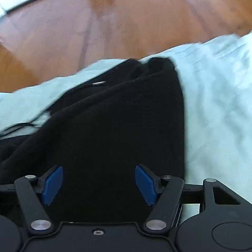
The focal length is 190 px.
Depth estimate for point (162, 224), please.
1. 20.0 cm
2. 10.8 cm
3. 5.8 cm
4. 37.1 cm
3
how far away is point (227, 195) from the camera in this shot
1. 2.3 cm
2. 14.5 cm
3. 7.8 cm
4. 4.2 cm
3
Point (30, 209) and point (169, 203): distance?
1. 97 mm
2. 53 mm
2
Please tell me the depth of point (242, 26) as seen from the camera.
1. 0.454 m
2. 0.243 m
1
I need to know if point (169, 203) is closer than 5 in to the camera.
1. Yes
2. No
1
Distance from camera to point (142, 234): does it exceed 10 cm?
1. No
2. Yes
1
